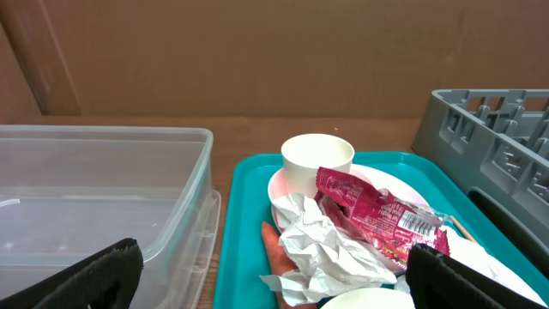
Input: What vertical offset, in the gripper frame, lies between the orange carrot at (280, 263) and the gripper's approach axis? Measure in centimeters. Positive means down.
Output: 13.3
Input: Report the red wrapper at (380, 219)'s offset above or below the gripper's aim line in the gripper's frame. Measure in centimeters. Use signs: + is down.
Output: 8.9
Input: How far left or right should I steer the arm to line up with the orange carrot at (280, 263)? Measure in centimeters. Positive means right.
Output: 0.6
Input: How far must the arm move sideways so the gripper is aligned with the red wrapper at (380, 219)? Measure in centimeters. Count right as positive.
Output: 9.5
